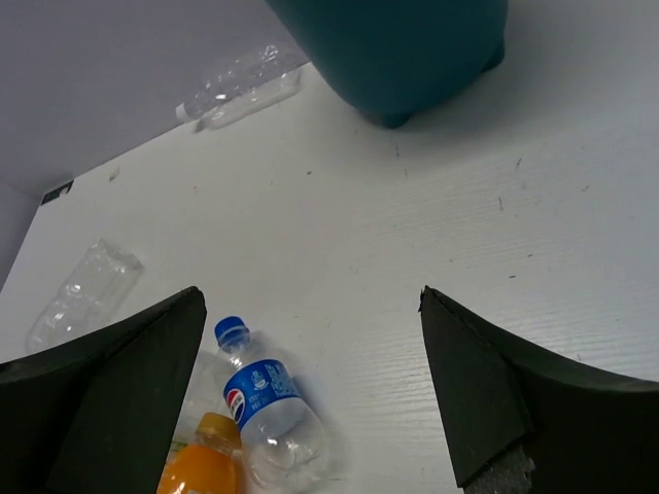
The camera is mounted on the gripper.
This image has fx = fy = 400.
The gap between the jaw tips and the orange bottle is about 249 mm.
